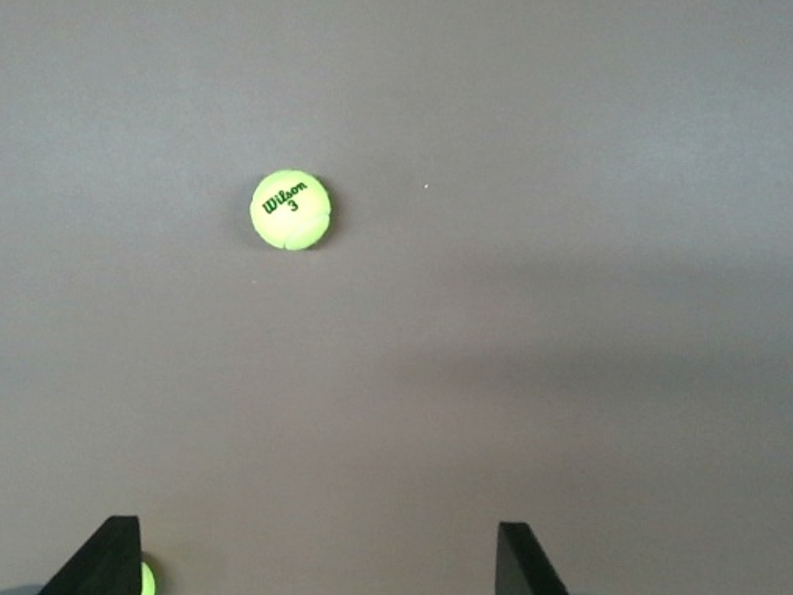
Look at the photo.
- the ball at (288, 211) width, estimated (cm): 6.8
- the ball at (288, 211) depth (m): 0.498
